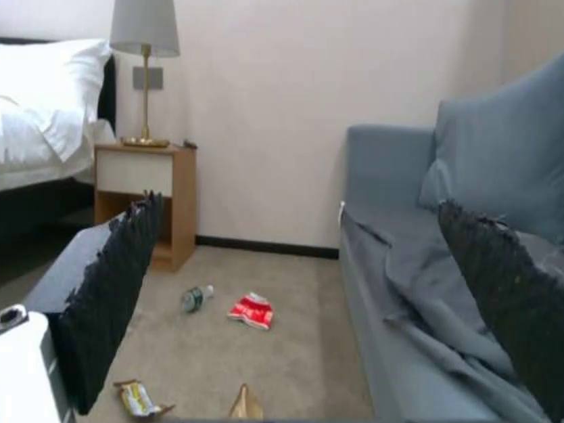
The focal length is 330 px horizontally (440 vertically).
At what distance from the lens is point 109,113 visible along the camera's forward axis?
1842 millimetres

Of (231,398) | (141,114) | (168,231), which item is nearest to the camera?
(231,398)

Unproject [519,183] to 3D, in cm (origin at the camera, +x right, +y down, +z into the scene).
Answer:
(82.3, -7.4, 115.7)

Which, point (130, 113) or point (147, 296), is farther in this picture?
point (130, 113)

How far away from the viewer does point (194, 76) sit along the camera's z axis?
1843mm

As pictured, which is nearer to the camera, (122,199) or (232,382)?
(232,382)

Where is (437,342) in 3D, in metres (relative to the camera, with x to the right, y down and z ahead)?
(0.229, 0.146, 0.493)

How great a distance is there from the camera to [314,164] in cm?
186.0

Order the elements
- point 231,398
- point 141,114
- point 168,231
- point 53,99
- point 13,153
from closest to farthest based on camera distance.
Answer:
point 231,398
point 13,153
point 53,99
point 168,231
point 141,114

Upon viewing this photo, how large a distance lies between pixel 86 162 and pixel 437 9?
1.816 meters

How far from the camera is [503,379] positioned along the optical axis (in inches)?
17.00

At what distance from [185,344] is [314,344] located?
43.9 centimetres

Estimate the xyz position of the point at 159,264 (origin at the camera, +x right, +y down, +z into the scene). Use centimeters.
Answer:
(-59.4, 19.5, 158.0)

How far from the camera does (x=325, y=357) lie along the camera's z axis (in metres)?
1.095

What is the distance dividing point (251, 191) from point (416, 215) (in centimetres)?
90.6

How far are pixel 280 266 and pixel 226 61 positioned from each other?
90.6 cm

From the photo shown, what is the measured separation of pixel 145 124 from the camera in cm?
162.1

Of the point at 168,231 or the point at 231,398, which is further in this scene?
the point at 168,231

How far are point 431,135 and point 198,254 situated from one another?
129.5 centimetres

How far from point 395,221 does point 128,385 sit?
3.088 ft

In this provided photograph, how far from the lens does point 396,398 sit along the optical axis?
20.51 inches

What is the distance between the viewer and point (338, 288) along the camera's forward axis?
1.570 m

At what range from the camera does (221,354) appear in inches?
41.28
